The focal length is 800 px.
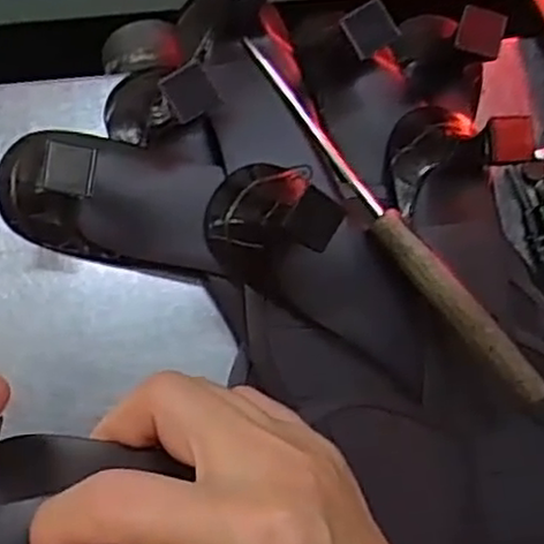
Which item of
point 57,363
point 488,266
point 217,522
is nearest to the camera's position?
point 217,522

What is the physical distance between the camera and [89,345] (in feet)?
1.126

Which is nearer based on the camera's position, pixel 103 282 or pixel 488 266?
pixel 103 282

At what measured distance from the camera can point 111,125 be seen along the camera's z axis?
0.365m

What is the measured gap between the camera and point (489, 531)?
35.5cm

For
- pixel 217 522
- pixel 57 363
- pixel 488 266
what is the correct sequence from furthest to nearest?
pixel 488 266, pixel 57 363, pixel 217 522

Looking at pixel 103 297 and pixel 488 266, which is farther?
pixel 488 266

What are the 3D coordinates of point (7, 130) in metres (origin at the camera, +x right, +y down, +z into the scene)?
(-0.117, -0.062, 0.354)

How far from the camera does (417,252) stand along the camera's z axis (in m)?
0.344

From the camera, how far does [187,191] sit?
13.93 inches

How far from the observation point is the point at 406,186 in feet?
1.215

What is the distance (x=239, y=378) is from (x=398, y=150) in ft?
0.417

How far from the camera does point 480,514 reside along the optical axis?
35.5 centimetres

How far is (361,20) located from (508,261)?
0.429 ft

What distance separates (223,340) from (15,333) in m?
0.092

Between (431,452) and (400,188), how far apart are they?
0.119 m

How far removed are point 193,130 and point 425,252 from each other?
0.116m

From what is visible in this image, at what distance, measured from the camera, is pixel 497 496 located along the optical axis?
36.4 centimetres

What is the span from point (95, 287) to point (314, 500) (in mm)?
167

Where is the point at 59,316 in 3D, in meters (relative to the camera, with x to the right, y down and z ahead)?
(-0.093, 0.019, 0.343)

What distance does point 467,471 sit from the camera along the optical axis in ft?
1.178

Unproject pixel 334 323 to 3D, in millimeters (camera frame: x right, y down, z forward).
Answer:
(27, 23, 354)
